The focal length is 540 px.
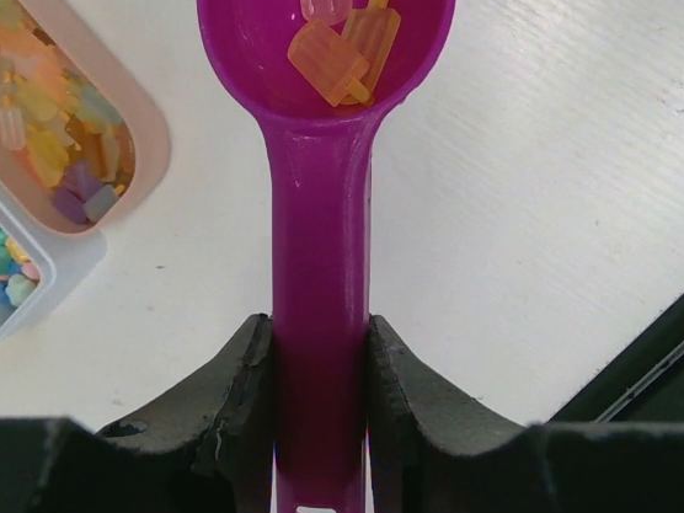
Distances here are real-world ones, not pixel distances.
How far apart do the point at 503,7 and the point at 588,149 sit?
3.41 inches

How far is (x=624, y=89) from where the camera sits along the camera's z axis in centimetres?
27.6

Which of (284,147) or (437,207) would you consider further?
(437,207)

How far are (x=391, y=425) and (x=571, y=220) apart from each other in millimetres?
257

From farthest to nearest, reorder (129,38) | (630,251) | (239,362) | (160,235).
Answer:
(160,235) > (129,38) > (630,251) > (239,362)

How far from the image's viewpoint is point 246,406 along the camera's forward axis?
0.08 metres

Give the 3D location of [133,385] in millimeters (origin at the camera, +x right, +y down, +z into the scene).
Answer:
(-165, 102, 415)

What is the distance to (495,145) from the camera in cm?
29.8

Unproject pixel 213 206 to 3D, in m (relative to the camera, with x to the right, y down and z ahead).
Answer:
(-0.084, -0.033, 0.348)

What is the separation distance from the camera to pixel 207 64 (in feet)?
1.04

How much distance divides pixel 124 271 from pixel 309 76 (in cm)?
30.2

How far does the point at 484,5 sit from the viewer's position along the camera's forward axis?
27.7cm

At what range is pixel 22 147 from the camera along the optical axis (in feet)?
1.12

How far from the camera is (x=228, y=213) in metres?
0.35

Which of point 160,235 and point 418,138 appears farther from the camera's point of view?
point 160,235

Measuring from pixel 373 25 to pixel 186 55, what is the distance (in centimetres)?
22.9

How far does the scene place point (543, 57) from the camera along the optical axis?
0.28m

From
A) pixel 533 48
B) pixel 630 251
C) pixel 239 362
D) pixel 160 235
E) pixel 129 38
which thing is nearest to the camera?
pixel 239 362

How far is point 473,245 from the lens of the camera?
319 mm

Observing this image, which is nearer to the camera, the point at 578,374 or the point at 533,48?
the point at 533,48

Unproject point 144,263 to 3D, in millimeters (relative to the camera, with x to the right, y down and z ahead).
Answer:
(-140, 5, 374)

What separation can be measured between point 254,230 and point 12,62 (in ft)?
0.60

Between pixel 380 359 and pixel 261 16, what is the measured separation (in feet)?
0.28
